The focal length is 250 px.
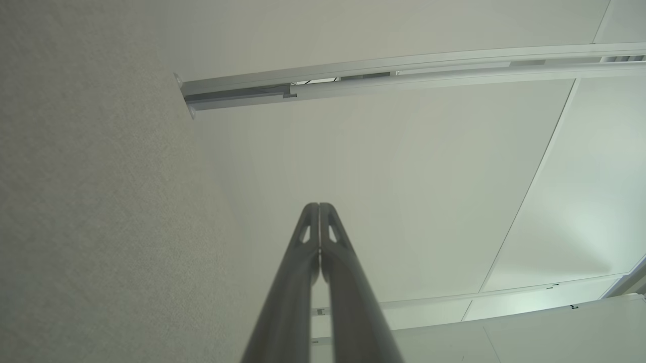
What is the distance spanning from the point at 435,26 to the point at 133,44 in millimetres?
552

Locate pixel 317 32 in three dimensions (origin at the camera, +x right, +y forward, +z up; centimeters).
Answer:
(-1.5, 52.0, 33.9)

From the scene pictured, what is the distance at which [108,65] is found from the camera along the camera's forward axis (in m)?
0.19

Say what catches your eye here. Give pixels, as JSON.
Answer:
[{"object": "panels", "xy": [555, 241]}, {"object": "panel seams", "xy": [539, 169]}]

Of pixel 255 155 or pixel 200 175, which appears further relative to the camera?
pixel 255 155

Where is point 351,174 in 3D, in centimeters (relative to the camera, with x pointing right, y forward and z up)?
(7.4, 67.9, 4.9)

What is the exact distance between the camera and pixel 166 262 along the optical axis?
0.784 feet

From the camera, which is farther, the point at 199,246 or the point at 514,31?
the point at 514,31

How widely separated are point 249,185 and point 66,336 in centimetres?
56.4

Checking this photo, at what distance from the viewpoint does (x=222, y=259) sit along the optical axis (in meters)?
0.39

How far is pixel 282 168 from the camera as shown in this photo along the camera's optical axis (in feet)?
2.18

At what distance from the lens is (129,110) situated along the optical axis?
0.681ft

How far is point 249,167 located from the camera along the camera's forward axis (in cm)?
66.1

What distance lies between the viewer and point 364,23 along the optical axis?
0.51m

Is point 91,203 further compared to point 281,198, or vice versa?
point 281,198

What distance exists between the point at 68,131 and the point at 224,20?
47.5cm

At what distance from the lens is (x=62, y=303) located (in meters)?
0.14

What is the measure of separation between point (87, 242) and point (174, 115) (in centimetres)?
18.2
